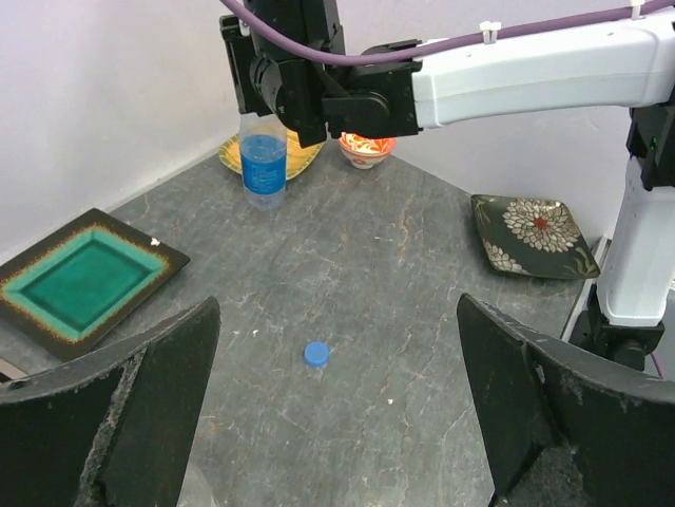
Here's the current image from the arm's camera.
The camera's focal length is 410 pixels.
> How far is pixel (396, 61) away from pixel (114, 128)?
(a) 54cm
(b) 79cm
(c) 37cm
a
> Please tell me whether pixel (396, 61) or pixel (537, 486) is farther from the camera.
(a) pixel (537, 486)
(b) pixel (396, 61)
b
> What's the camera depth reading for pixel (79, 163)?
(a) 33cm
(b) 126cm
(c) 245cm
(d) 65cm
d
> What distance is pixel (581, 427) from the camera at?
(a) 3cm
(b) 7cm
b
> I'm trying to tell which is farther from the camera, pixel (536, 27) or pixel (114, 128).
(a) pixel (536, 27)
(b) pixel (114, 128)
b
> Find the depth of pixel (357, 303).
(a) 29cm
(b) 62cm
b
